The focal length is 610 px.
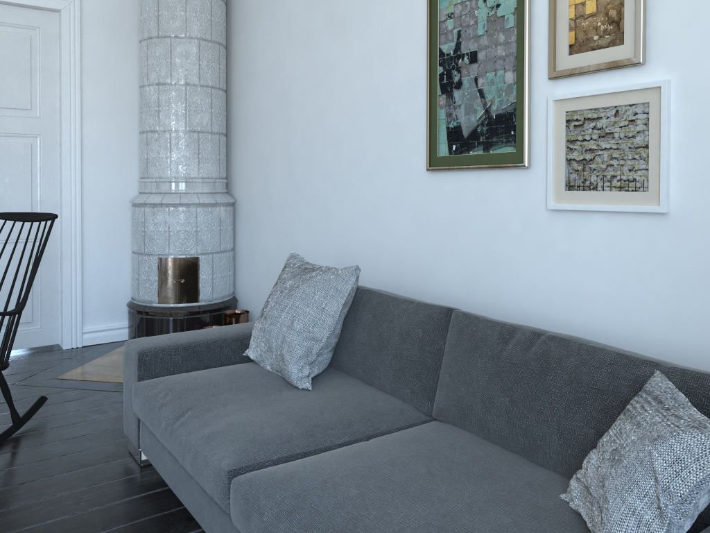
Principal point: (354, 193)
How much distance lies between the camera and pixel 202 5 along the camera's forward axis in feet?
13.6

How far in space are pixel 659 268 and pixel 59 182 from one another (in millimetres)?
3873

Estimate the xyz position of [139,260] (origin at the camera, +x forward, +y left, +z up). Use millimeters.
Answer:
(4129, 1456, -452)

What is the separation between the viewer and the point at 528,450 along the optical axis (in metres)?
1.74

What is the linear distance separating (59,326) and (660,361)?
4001 millimetres

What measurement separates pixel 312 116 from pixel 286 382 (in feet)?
5.50

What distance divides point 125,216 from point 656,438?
4.03 meters

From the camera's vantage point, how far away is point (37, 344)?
4226mm

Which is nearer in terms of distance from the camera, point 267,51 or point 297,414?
point 297,414

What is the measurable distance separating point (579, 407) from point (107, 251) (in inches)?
145

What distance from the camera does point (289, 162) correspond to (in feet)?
12.4

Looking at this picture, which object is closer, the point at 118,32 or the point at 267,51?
the point at 267,51

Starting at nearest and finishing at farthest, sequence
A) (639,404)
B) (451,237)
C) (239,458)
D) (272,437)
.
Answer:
1. (639,404)
2. (239,458)
3. (272,437)
4. (451,237)

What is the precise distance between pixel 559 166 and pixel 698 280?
0.59 metres

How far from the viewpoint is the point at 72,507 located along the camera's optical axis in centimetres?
218

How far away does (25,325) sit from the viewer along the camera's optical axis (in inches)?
165

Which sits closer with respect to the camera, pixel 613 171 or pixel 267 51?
pixel 613 171

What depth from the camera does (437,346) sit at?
7.02ft

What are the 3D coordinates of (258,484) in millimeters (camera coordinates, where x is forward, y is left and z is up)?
(1605, 254, -763)

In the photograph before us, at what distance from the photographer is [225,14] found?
441 centimetres

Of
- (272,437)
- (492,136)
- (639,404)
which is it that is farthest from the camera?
(492,136)

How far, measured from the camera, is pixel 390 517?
1.39m

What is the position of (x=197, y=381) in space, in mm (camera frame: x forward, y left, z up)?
(2361, 607, -725)
